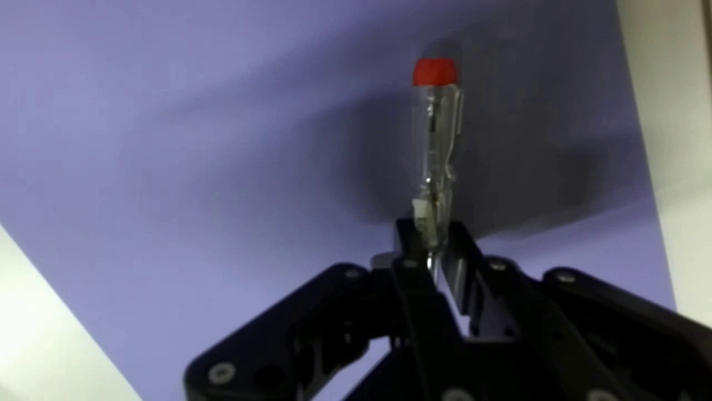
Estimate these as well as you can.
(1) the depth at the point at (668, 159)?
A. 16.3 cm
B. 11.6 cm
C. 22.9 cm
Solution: A
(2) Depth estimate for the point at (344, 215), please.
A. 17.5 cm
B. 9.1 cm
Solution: A
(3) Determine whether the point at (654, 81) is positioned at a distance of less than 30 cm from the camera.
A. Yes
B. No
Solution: A
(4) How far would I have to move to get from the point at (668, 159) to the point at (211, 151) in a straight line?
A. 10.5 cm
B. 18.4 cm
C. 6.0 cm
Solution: B
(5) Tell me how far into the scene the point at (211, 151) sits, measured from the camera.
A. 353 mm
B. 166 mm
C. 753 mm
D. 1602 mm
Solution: B
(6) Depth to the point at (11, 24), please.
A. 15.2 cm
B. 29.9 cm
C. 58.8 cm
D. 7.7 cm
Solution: A
